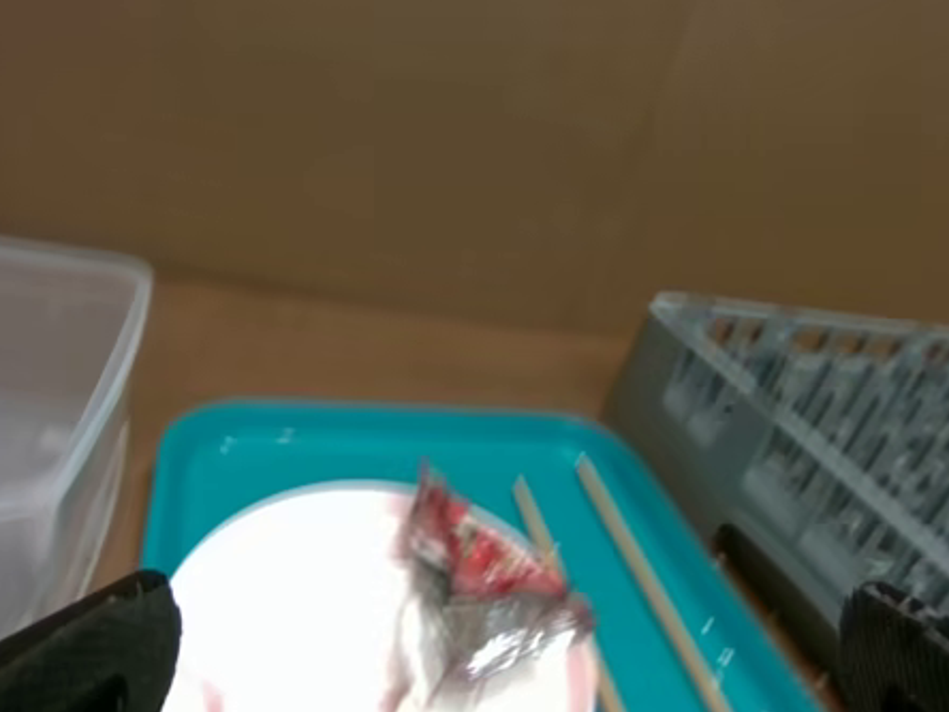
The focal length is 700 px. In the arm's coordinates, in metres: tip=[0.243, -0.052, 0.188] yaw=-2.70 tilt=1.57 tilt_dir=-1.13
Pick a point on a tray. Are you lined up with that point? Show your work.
Tray: at (246, 450)
Spot straight below the gripper: below the picture
Gap right in the picture ≈ -0.107 m
Gap up in the picture ≈ 0.275 m
Picture right, in the arm's axes = (cos(yaw), sin(yaw)) = (cos(-2.70), sin(-2.70)) = (-0.904, -0.427)
Picture up, in the arm's axes = (-sin(yaw), cos(yaw)) = (0.427, -0.904)
Move = gap right × picture right + gap up × picture up = -0.107 × (-0.904, -0.427) + 0.275 × (0.427, -0.904) = (0.214, -0.203) m
Target = tip + move = (0.243, -0.052) + (0.214, -0.203) = (0.457, -0.255) m
Distance to move = √(0.214² + (-0.203)²) = 0.295 m
Lined up (within 0.02 m)? 0.295 ≥ 0.02, so no
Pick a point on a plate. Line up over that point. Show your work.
Plate: at (289, 582)
Spot straight below the gripper: below the picture
Gap right in the picture ≈ -0.054 m
Gap up in the picture ≈ 0.178 m
Picture right, in the arm's axes = (cos(yaw), sin(yaw)) = (cos(-2.70), sin(-2.70)) = (-0.904, -0.427)
Picture up, in the arm's axes = (-sin(yaw), cos(yaw)) = (0.427, -0.904)
Move = gap right × picture right + gap up × picture up = -0.054 × (-0.904, -0.427) + 0.178 × (0.427, -0.904) = (0.125, -0.138) m
Target = tip + move = (0.243, -0.052) + (0.125, -0.138) = (0.368, -0.190) m
Distance to move = √(0.125² + (-0.138)²) = 0.186 m
Lined up before moving (within 0.02 m)? 0.186 ≥ 0.02, so no
